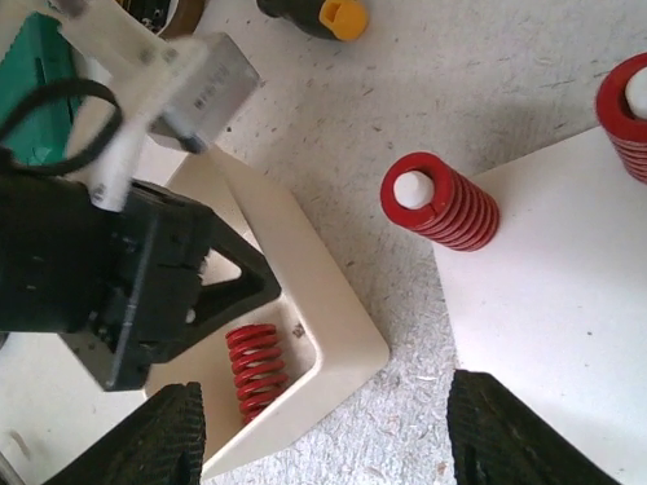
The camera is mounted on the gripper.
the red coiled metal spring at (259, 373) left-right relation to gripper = left
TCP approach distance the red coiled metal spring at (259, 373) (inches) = 5.6
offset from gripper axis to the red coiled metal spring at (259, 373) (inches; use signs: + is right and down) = (-1.3, 4.9)
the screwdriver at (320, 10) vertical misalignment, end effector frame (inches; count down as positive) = -2.1
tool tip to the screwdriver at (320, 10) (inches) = 10.2
